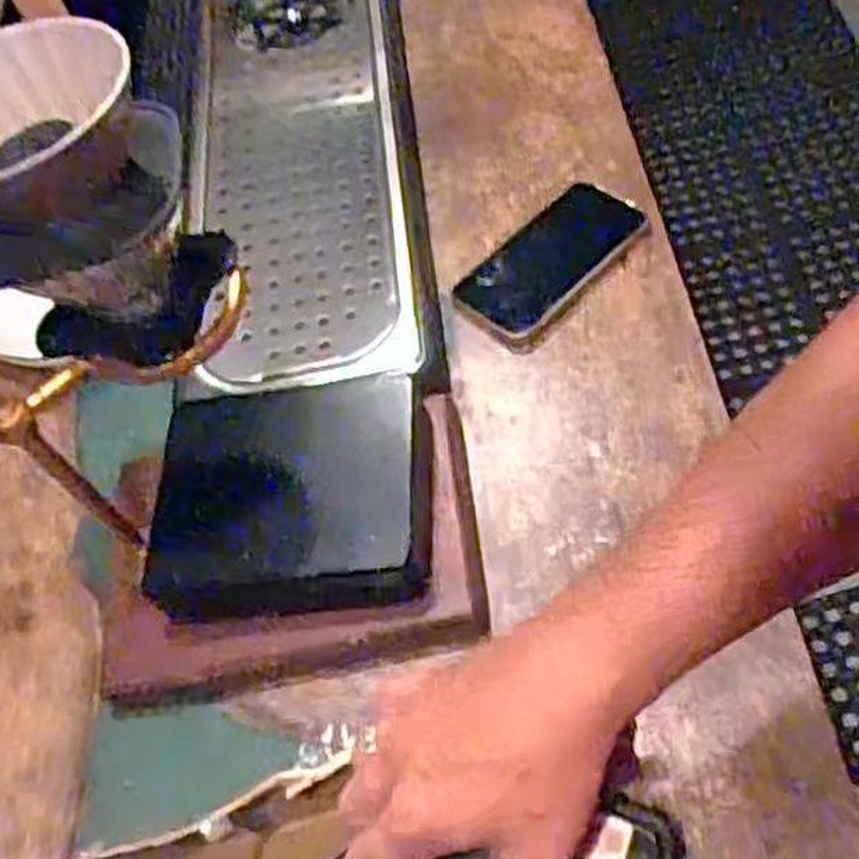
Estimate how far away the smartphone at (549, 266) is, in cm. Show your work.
Opposite edges: (481, 327), (617, 196)
Real size parallel to the image plane ≈ 13.6 cm
Apparent size = √((617 - 481)² + (327 - 196)²) = 189 px
Focal length ≈ 1020 px
Depth = focal length × real size / apparent size = 1020 × 13.6 / 189 = 73.4 cm
